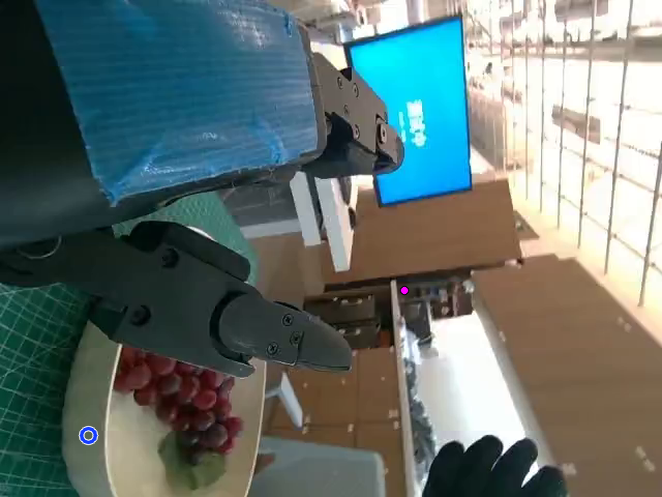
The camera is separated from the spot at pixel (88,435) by 0.23 meters.
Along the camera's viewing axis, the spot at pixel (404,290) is 3.61 meters out.
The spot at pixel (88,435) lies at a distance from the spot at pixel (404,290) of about 3.48 meters.
